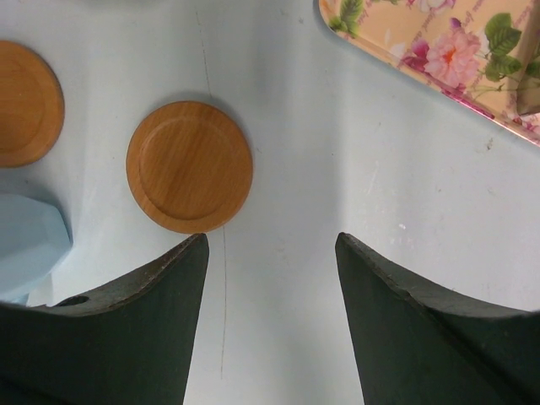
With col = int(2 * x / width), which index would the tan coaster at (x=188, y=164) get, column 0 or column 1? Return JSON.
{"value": "column 0"}
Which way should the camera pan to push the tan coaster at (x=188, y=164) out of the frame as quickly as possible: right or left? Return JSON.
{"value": "right"}
